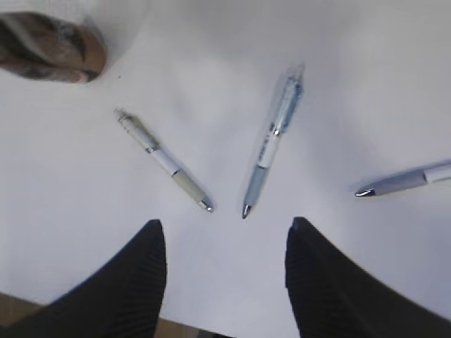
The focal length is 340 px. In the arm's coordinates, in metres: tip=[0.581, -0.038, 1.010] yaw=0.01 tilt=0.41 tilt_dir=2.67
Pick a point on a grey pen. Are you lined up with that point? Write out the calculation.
Grey pen: at (405, 180)
Spot straight below the gripper: (303, 131)
Error right in the picture ≈ 0.086 m
Error up in the picture ≈ -0.035 m
Picture right, in the arm's axes = (cos(yaw), sin(yaw)) = (cos(0.01), sin(0.01)) = (1.000, 0.010)
Picture up, in the arm's axes = (-sin(yaw), cos(yaw)) = (-0.010, 1.000)
Move = error right × picture right + error up × picture up = 0.086 × (1.000, 0.010) + (-0.035) × (-0.010, 1.000) = (0.086, -0.034) m
Goal = tip + move = (0.581, -0.038) + (0.086, -0.034) = (0.667, -0.072) m
Distance to move = √(0.086² + (-0.034)²) = 0.092 m
Lined up (within 0.02 m)? 0.092 ≥ 0.02, so no
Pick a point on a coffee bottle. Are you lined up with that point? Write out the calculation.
Coffee bottle: at (49, 48)
Spot straight below the gripper: (303, 131)
Error right in the picture ≈ -0.209 m
Error up in the picture ≈ 0.072 m
Picture right, in the arm's axes = (cos(yaw), sin(yaw)) = (cos(0.01), sin(0.01)) = (1.000, 0.010)
Picture up, in the arm's axes = (-sin(yaw), cos(yaw)) = (-0.010, 1.000)
Move = error right × picture right + error up × picture up = -0.209 × (1.000, 0.010) + 0.072 × (-0.010, 1.000) = (-0.210, 0.070) m
Goal = tip + move = (0.581, -0.038) + (-0.210, 0.070) = (0.371, 0.032) m
Distance to move = √((-0.210)² + 0.070²) = 0.221 m
Lined up (within 0.02 m)? 0.221 ≥ 0.02, so no
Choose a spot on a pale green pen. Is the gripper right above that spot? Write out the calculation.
Pale green pen: at (163, 160)
Spot straight below the gripper: (303, 131)
Error right in the picture ≈ -0.138 m
Error up in the picture ≈ -0.036 m
Picture right, in the arm's axes = (cos(yaw), sin(yaw)) = (cos(0.01), sin(0.01)) = (1.000, 0.010)
Picture up, in the arm's axes = (-sin(yaw), cos(yaw)) = (-0.010, 1.000)
Move = error right × picture right + error up × picture up = -0.138 × (1.000, 0.010) + (-0.036) × (-0.010, 1.000) = (-0.138, -0.037) m
Goal = tip + move = (0.581, -0.038) + (-0.138, -0.037) = (0.443, -0.075) m
Distance to move = √((-0.138)² + (-0.037)²) = 0.143 m
Lined up (within 0.02 m)? 0.143 ≥ 0.02, so no
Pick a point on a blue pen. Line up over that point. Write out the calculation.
Blue pen: at (271, 141)
Spot straight below the gripper: (303, 131)
Error right in the picture ≈ -0.027 m
Error up in the picture ≈ -0.010 m
Picture right, in the arm's axes = (cos(yaw), sin(yaw)) = (cos(0.01), sin(0.01)) = (1.000, 0.010)
Picture up, in the arm's axes = (-sin(yaw), cos(yaw)) = (-0.010, 1.000)
Move = error right × picture right + error up × picture up = -0.027 × (1.000, 0.010) + (-0.010) × (-0.010, 1.000) = (-0.027, -0.010) m
Goal = tip + move = (0.581, -0.038) + (-0.027, -0.010) = (0.554, -0.048) m
Distance to move = √((-0.027)² + (-0.010)²) = 0.029 m
Already lined up (within 0.02 m)? 0.029 ≥ 0.02, so no
